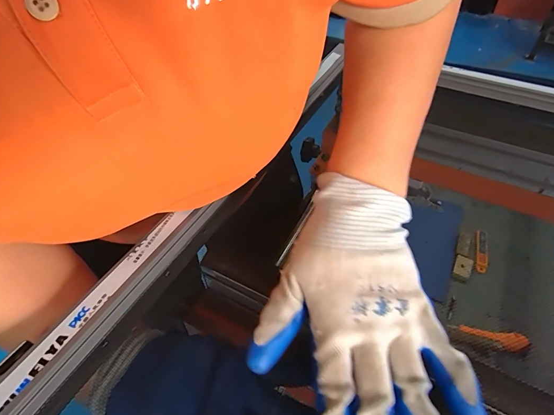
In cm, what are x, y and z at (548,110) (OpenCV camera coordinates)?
(36.6, -13.1, 43.3)

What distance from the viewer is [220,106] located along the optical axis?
18.3cm

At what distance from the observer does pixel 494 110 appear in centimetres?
45.6

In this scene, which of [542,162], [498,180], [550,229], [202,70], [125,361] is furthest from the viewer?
[550,229]

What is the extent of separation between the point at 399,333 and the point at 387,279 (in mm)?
34

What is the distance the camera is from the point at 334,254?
220 mm

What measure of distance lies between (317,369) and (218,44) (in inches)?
7.56

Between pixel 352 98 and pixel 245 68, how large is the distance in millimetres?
122

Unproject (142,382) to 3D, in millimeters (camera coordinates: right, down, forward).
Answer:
(-93, 122, 231)

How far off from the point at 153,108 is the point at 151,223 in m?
0.290

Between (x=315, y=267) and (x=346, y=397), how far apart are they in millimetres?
78

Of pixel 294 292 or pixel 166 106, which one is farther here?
pixel 294 292

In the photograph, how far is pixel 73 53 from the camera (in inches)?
5.77

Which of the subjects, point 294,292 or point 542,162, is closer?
point 294,292

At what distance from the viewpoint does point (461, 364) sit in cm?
20.4

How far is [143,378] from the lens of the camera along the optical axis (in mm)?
235

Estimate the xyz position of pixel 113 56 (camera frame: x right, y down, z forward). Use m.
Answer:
(-0.074, -0.069, 0.152)

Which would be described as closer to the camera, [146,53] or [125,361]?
[146,53]

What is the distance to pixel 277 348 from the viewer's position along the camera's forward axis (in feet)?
0.701

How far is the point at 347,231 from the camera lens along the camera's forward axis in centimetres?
22.6

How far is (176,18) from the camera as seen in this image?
0.477 ft

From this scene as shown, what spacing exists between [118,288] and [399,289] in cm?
20.3

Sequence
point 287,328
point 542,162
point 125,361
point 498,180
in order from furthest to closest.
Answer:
point 498,180, point 542,162, point 125,361, point 287,328
